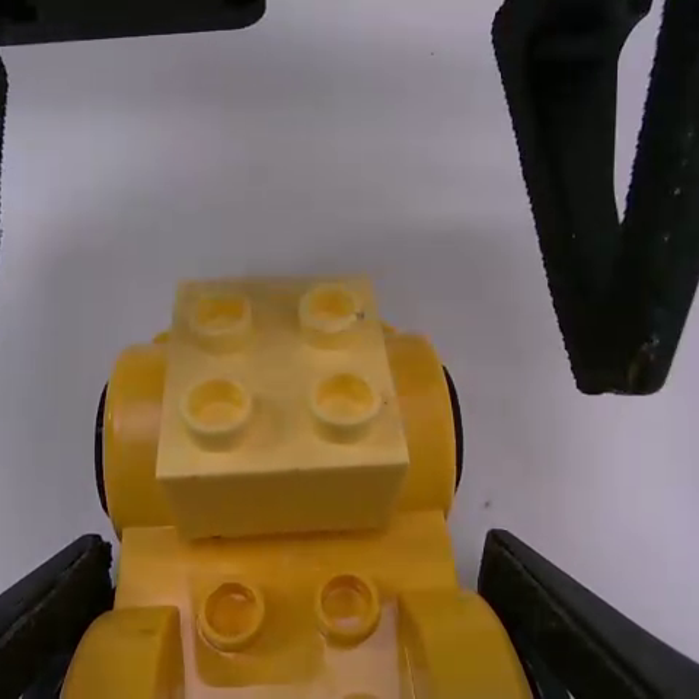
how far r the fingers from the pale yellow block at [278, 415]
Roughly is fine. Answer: 3 centimeters
